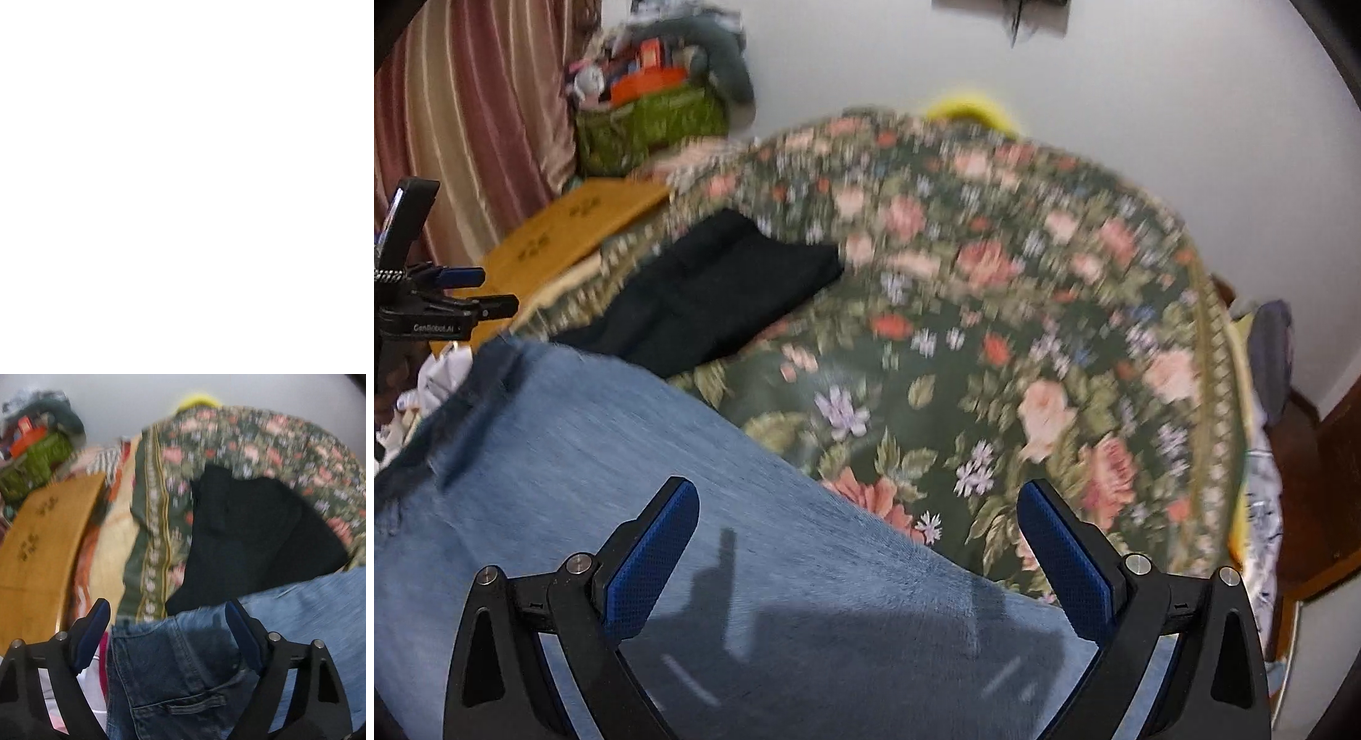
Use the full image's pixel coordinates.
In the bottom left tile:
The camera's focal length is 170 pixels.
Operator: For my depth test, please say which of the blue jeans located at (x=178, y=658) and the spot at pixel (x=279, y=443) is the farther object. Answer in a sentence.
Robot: Of the blue jeans located at (x=178, y=658) and the spot at pixel (x=279, y=443), the more distant from the viewpoint is the spot at pixel (x=279, y=443).
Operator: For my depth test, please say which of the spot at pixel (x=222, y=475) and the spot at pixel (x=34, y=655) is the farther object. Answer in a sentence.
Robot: Of the spot at pixel (x=222, y=475) and the spot at pixel (x=34, y=655), the more distant from the viewpoint is the spot at pixel (x=222, y=475).
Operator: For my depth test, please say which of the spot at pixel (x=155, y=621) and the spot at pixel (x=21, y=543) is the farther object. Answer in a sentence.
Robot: Of the spot at pixel (x=155, y=621) and the spot at pixel (x=21, y=543), the more distant from the viewpoint is the spot at pixel (x=21, y=543).
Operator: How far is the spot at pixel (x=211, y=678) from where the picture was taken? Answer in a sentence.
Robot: From where the picture was taken, the spot at pixel (x=211, y=678) is about 0.117 m away.
